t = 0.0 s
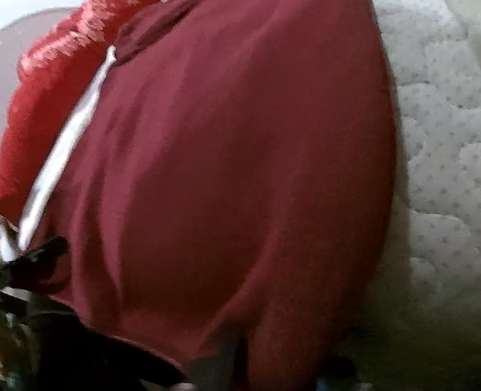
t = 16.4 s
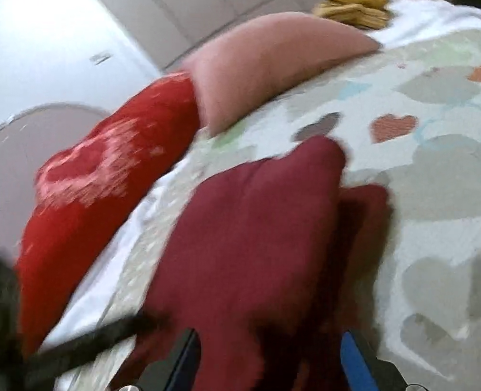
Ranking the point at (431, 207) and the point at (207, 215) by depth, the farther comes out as the point at (207, 215).
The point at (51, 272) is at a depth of 50 cm.
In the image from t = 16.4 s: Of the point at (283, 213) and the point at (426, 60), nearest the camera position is the point at (283, 213).
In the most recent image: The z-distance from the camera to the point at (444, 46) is 39 cm.
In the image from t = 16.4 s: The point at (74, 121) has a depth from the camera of 158 cm.
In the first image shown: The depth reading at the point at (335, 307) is 8 cm.
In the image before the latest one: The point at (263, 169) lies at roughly 11 cm from the camera.
